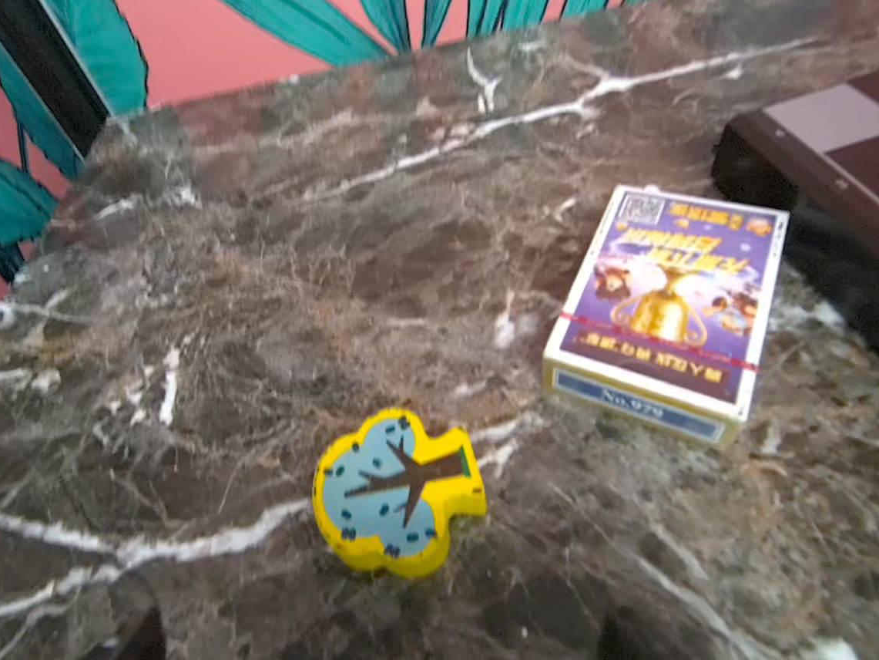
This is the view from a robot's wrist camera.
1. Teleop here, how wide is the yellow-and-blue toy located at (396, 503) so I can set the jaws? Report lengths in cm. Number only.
4.8
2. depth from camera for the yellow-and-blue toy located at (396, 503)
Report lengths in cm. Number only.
16.3
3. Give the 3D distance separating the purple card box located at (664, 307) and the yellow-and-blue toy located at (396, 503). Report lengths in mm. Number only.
110
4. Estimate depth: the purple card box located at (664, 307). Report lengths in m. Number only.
0.178
